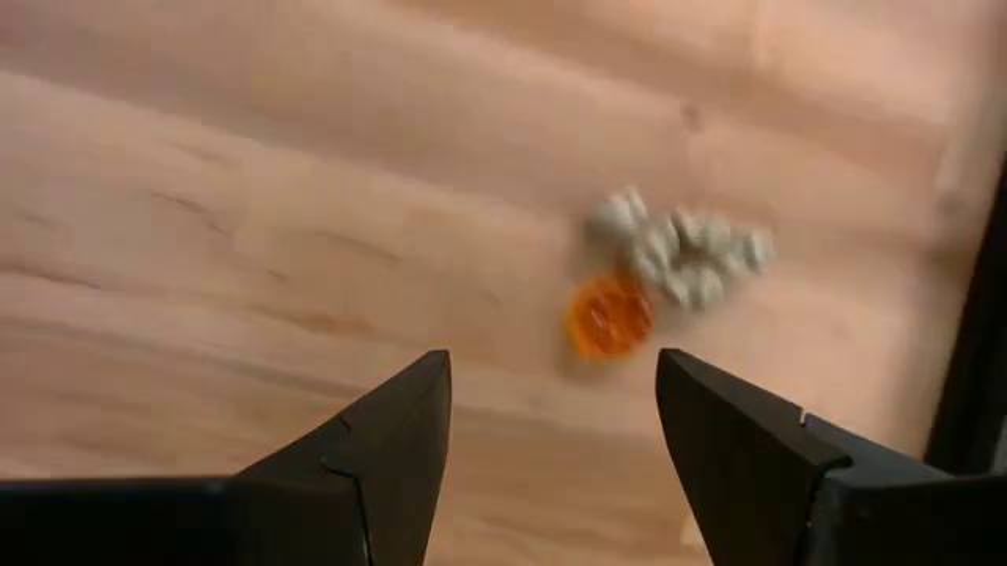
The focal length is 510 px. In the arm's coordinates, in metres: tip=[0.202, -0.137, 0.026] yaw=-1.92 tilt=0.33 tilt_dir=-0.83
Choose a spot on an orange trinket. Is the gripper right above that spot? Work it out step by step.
Orange trinket: at (609, 316)
Spot straight below the gripper: (529, 337)
Error right in the picture ≈ 0.023 m
Error up in the picture ≈ 0.006 m
Picture right, in the arm's axes = (cos(yaw), sin(yaw)) = (cos(-1.92), sin(-1.92)) = (-0.342, -0.940)
Picture up, in the arm's axes = (-sin(yaw), cos(yaw)) = (0.940, -0.342)
Move = error right * picture right + error up * picture up = 0.023 * (-0.342, -0.940) + 0.006 * (0.940, -0.342) = (-0.002, -0.024) m
New position = tip + move = (0.202, -0.137) + (-0.002, -0.024) = (0.200, -0.161) m
Length of the move = sqrt((-0.002)^2 + (-0.024)^2) = 0.024 m
Lined up (within 0.02 m)? 0.024 >= 0.02, so no
